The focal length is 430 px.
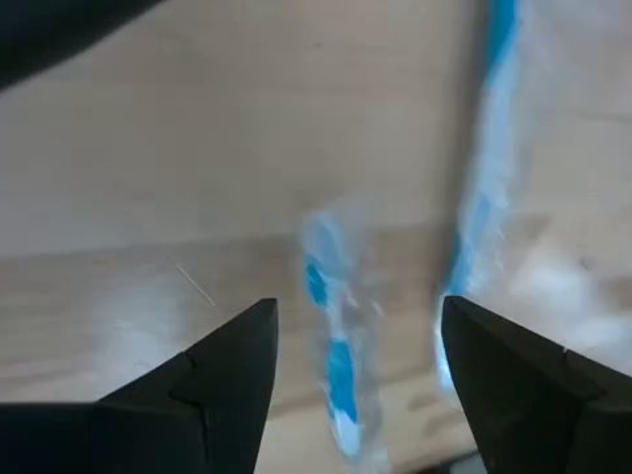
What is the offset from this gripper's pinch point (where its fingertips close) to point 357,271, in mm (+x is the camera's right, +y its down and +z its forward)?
(2, -7, 47)

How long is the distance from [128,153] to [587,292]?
0.862 feet

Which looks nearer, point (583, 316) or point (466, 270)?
point (466, 270)

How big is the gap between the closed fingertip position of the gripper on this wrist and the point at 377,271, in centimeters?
5.2

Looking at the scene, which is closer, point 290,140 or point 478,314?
point 478,314

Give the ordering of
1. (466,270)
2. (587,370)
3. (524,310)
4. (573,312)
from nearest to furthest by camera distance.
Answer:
(587,370)
(466,270)
(524,310)
(573,312)

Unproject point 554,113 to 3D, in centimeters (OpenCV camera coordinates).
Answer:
(8.3, -4.3, 14.6)

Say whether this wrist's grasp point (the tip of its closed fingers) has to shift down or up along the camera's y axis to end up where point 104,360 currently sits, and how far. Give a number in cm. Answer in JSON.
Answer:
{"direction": "down", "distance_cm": 1.9}

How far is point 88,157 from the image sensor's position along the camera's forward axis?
0.096 m

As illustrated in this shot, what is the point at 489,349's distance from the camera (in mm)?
81

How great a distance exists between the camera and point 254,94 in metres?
0.102

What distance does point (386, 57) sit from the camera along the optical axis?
0.358 feet

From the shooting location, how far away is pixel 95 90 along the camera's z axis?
8.9 cm

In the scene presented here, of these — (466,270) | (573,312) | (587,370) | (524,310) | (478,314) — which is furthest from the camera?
(573,312)

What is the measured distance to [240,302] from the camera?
0.465 feet

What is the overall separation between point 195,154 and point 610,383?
0.095 m

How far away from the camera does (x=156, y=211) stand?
0.111 metres

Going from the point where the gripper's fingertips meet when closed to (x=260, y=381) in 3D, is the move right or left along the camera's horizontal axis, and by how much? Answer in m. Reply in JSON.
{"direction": "left", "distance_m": 0.024}

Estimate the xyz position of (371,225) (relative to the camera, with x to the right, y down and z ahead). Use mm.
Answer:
(19, -4, 144)

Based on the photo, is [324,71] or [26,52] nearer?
[26,52]

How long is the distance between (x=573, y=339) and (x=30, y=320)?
31.4cm

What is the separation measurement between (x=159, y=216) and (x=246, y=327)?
0.045 m

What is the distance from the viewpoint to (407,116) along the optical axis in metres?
0.123

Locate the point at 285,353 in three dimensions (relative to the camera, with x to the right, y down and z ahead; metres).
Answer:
(-0.012, 0.046, 0.168)

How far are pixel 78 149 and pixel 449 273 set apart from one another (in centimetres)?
14.2

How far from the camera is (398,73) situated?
0.371 feet

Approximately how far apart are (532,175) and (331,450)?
183mm
